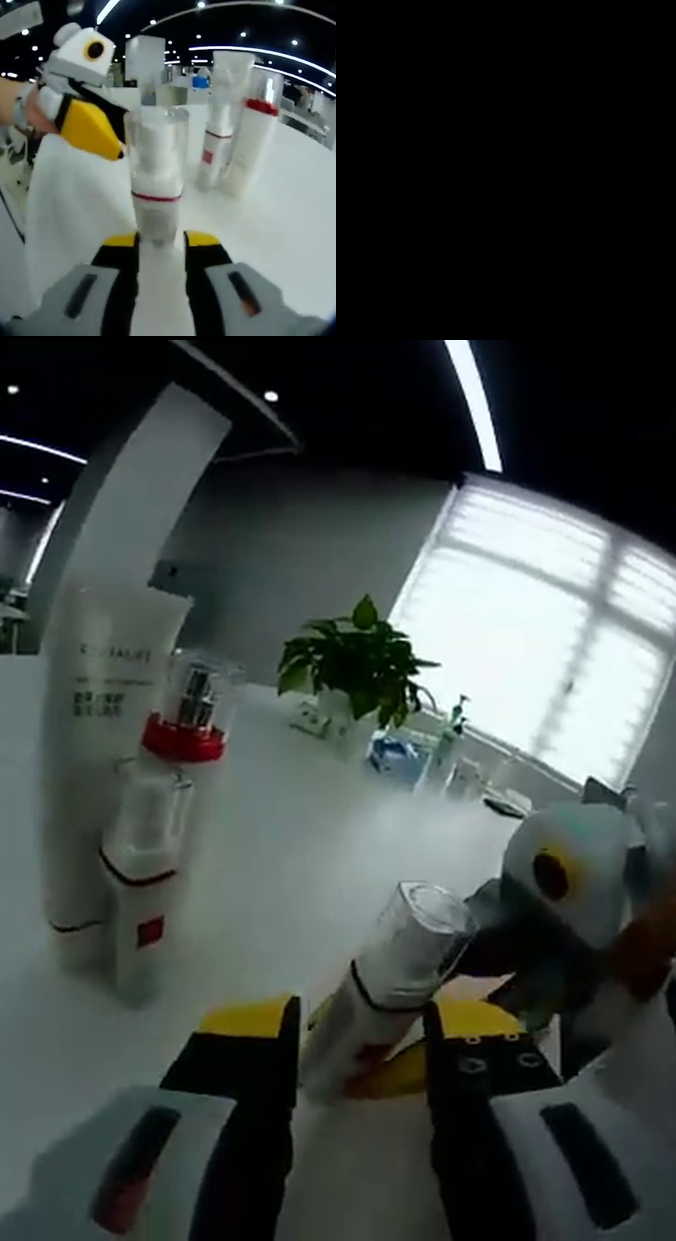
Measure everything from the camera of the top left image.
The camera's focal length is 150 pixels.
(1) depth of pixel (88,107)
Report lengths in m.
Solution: 0.08
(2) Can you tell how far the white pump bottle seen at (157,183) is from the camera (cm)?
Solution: 8
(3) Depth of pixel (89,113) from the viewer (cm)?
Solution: 7
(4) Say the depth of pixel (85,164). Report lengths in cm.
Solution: 25
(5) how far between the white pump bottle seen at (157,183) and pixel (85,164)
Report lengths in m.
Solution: 0.22
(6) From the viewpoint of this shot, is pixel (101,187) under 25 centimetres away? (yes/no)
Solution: Yes.
